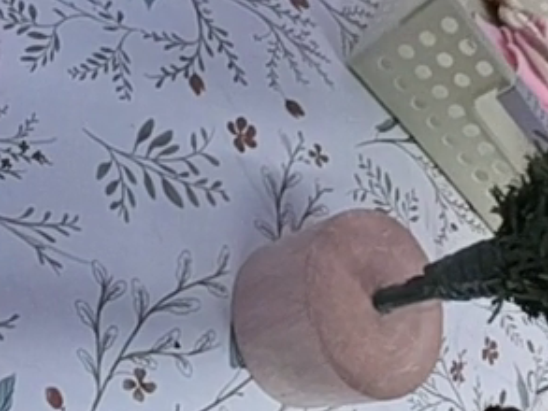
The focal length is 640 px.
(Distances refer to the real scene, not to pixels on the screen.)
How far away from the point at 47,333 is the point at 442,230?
0.235 metres

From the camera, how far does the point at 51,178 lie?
0.228 m

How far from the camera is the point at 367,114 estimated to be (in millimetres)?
354

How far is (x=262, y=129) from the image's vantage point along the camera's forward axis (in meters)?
0.301

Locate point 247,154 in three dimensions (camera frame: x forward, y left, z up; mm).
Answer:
(291, 12, 24)

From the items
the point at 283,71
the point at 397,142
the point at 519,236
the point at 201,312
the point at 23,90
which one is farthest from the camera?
the point at 397,142

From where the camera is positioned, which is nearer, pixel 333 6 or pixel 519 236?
pixel 519 236

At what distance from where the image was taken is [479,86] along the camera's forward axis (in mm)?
324

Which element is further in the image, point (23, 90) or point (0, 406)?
point (23, 90)

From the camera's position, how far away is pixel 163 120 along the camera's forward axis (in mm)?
268

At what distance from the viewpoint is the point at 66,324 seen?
216 millimetres

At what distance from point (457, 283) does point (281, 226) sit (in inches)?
4.04

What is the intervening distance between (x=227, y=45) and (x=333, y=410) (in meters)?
0.179

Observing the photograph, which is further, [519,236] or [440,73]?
[440,73]

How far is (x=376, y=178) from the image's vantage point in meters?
0.341

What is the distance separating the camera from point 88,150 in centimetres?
24.2

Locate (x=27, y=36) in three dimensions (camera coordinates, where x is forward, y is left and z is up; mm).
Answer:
(238, 100, 68)

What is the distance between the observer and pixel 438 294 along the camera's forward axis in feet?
0.718

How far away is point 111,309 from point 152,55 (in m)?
0.116

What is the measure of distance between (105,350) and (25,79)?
0.357ft

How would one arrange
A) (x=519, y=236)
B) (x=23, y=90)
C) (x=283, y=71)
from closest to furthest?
(x=519, y=236) < (x=23, y=90) < (x=283, y=71)

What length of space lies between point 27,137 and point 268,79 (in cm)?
13.2

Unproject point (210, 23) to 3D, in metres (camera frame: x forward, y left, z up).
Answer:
(0.302, 0.031, 0.089)
